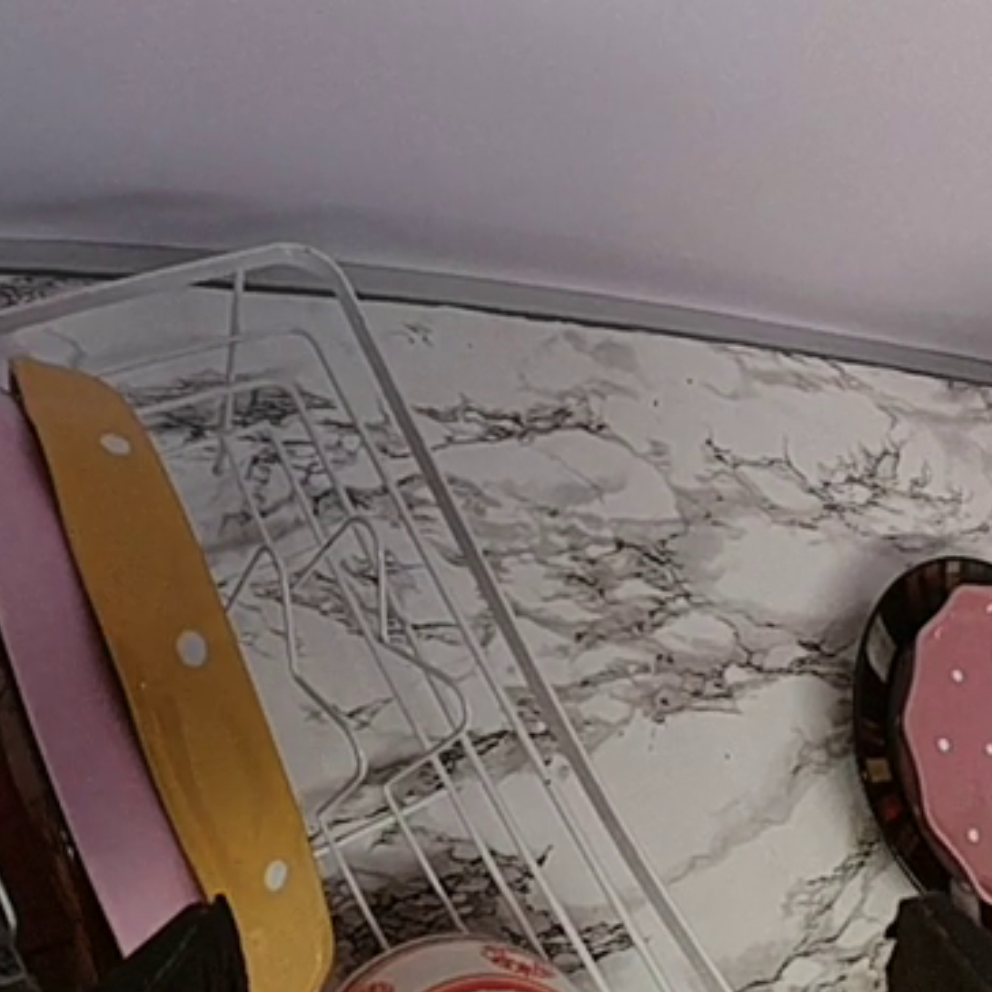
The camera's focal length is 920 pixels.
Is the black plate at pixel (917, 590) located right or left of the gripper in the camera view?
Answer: right
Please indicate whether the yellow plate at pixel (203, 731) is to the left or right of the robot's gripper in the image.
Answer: left
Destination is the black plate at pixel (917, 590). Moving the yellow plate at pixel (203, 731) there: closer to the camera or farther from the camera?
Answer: farther
